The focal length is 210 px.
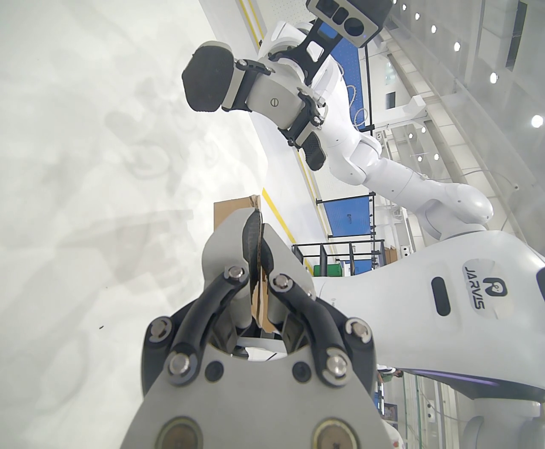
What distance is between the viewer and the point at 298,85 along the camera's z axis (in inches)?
8.53

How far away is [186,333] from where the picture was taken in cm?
6.6

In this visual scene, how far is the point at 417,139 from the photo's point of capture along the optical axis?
15.411 ft

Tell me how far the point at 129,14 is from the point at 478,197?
0.75 metres

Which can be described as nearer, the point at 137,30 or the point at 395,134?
the point at 137,30

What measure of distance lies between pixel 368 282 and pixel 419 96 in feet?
19.21

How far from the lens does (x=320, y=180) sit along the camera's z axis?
3.85 meters

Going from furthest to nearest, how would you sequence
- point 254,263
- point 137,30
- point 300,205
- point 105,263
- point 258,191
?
point 300,205 > point 258,191 > point 137,30 > point 105,263 > point 254,263

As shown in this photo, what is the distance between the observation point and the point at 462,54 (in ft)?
10.50

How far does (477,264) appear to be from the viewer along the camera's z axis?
0.32 meters

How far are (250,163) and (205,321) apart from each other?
1.912 feet

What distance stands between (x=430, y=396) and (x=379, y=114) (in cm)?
629.5

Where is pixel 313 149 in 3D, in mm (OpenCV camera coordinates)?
(52, -78, 201)

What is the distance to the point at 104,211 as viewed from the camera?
23.2 cm

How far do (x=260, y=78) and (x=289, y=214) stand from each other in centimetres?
259.8

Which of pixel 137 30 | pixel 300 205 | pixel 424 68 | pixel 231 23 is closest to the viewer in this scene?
pixel 137 30

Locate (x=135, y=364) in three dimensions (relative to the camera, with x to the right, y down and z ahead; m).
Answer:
(-0.157, 0.171, 0.245)

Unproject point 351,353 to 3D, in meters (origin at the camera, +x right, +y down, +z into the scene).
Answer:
(0.030, 0.042, 0.065)

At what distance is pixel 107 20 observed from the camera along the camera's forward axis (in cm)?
23.6

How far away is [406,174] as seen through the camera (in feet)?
1.58

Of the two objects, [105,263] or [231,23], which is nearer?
[105,263]

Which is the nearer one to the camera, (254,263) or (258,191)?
(254,263)

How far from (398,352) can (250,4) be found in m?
3.25
